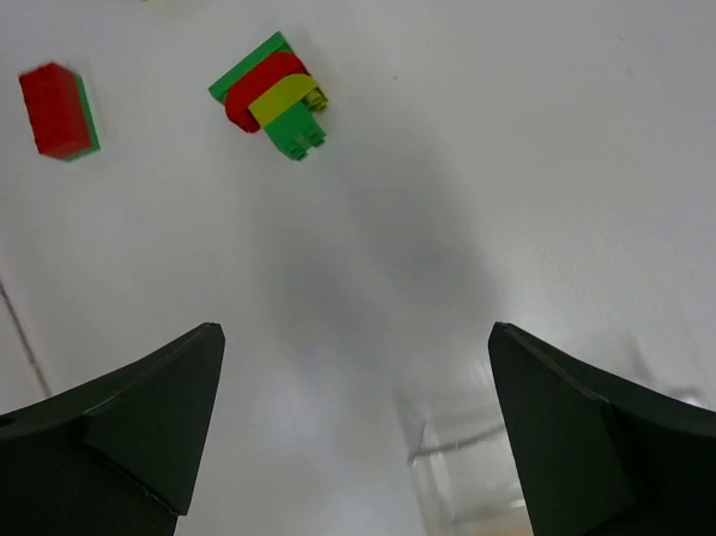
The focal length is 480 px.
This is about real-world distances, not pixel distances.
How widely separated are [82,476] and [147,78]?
37.6 centimetres

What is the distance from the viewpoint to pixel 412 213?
33.6cm

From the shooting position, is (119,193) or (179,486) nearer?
(179,486)

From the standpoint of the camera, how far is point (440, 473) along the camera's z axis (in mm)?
326

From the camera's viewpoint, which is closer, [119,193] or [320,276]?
[320,276]

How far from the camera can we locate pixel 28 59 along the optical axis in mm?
400

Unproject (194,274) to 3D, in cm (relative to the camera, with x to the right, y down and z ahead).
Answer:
(-12.5, 0.5, 36.4)

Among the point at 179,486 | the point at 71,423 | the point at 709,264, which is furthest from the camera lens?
the point at 709,264

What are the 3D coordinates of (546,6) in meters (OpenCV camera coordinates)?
(0.131, -0.181, 0.325)

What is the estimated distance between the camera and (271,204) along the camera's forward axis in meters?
0.355

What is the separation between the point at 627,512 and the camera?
0.074m

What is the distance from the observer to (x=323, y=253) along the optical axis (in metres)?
0.347

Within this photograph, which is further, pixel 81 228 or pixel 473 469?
pixel 81 228

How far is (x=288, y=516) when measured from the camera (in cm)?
34.4

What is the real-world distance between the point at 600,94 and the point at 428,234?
0.149 meters

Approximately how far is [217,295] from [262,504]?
0.158 meters

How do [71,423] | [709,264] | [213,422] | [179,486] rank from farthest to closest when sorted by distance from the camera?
[213,422], [709,264], [179,486], [71,423]

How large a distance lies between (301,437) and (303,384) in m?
0.039

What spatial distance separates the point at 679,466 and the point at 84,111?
43.9 cm

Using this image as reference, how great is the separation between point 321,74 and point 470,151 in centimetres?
12.5

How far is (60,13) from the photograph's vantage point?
1.298ft

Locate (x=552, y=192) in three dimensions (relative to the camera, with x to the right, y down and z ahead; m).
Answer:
(0.132, -0.052, 0.320)

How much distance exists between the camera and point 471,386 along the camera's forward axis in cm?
32.4
